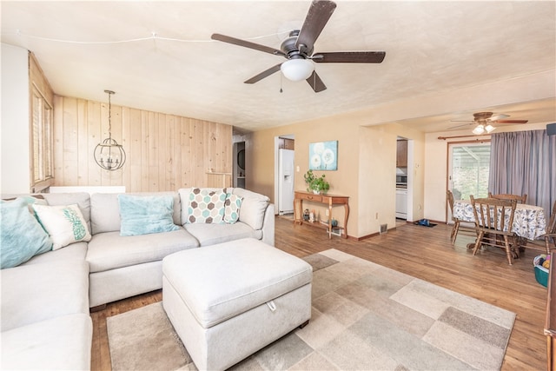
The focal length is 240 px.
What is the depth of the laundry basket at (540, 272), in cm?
250.4
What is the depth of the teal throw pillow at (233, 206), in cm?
294.7
